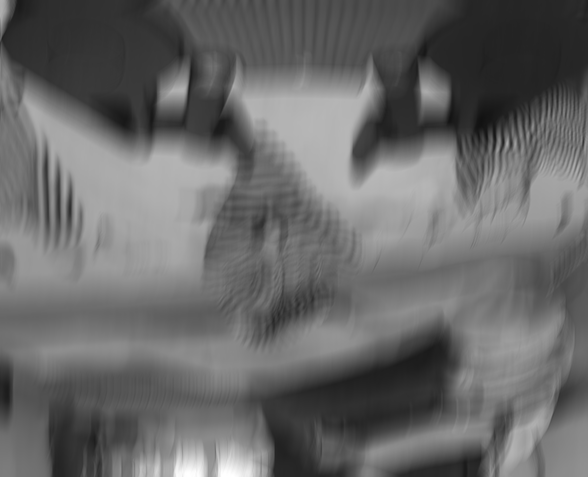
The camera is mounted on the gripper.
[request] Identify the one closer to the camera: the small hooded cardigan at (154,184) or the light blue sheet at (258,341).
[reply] small hooded cardigan
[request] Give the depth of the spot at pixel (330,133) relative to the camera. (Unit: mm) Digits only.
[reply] 324
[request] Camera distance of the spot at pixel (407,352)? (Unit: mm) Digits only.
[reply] 727
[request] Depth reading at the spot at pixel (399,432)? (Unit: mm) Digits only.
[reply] 691
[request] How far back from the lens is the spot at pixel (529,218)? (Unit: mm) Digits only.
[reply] 555
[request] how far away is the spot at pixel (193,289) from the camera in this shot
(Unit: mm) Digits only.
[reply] 528
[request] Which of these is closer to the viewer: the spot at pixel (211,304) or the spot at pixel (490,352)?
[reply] spot at pixel (211,304)
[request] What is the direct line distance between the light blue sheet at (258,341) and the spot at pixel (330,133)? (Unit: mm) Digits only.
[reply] 474
